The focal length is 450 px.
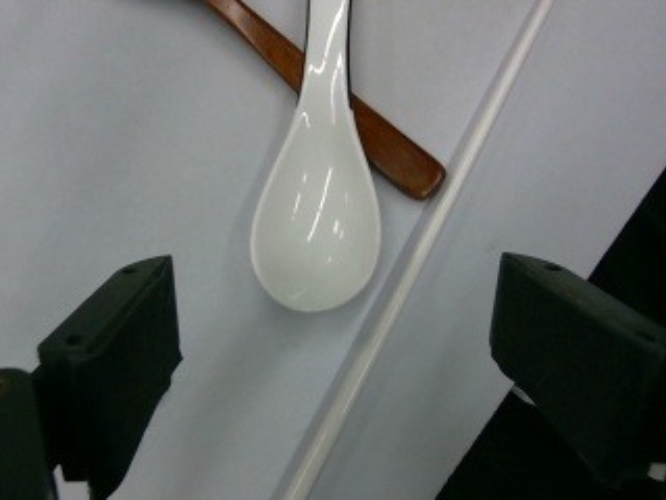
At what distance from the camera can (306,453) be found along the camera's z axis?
163mm

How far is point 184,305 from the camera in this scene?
0.160 m

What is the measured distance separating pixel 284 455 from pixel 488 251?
10.4 centimetres

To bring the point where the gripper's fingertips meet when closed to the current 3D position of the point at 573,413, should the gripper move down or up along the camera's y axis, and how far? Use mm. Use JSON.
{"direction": "down", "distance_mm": 21}

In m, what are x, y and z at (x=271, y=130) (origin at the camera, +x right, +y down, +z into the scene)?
(-0.022, -0.043, 0.161)

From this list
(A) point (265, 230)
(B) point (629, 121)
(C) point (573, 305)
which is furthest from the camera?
(B) point (629, 121)

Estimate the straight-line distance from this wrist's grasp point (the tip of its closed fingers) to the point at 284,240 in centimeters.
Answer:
4.0

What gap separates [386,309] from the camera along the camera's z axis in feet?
0.539

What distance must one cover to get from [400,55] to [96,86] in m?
0.110

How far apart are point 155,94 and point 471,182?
0.388 feet

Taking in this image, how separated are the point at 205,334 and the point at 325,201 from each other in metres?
0.065

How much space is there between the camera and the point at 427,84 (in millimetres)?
164

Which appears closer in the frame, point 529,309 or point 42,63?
point 529,309

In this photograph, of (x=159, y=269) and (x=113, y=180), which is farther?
(x=113, y=180)

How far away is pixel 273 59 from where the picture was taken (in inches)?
6.00

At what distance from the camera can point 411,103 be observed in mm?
164

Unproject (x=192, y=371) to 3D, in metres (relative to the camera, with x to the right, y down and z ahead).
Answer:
(-0.051, 0.044, 0.161)

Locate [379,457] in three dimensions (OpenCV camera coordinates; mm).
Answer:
(17, 75, 165)

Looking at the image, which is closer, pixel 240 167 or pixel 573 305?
pixel 573 305

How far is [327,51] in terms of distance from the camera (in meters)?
0.149

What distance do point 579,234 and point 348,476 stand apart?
0.121 m

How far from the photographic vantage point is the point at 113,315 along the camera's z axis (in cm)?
7.2

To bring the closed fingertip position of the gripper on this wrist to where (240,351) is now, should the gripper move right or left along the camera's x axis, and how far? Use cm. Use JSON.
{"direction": "left", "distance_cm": 3.5}

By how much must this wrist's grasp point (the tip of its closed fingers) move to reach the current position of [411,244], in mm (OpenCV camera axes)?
(27, -9, 51)

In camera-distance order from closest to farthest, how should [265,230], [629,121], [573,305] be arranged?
[573,305]
[265,230]
[629,121]

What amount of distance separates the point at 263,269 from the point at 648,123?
14.7 cm

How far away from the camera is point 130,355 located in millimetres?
74
